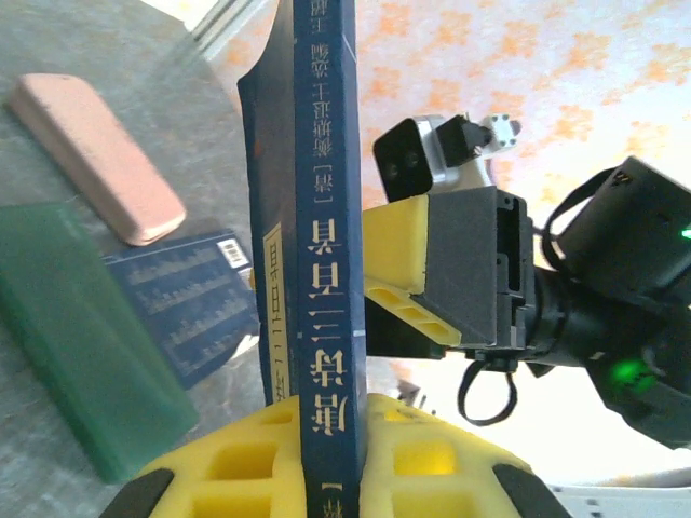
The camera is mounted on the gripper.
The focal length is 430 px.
further back: the pencil case at pixel column 97, row 157 or the spot at pixel column 470, row 140: the pencil case at pixel column 97, row 157
the book at pixel column 329, row 217 observed depth: 7cm
distance camera to the green rectangle at pixel column 76, row 323: 28cm
distance from the book at pixel column 329, row 217 to the spot at pixel column 556, row 432: 74cm
the spot at pixel column 329, row 136 compared to the spot at pixel column 452, row 66, nearer: the spot at pixel column 329, row 136
